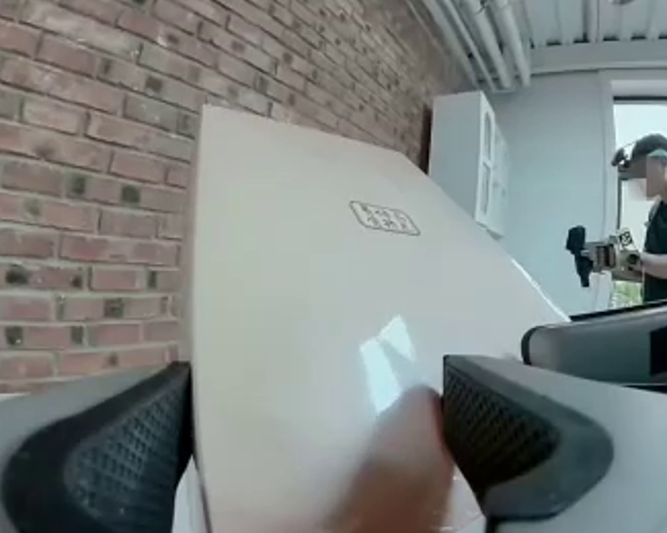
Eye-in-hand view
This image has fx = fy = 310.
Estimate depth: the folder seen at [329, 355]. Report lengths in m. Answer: 0.10 meters
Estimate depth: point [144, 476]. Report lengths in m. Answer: 0.06 meters
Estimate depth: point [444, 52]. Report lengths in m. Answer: 1.66 meters
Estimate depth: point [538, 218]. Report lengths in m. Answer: 2.10 meters
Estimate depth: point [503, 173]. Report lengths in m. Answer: 1.88 meters
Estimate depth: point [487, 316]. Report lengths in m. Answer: 0.14 meters
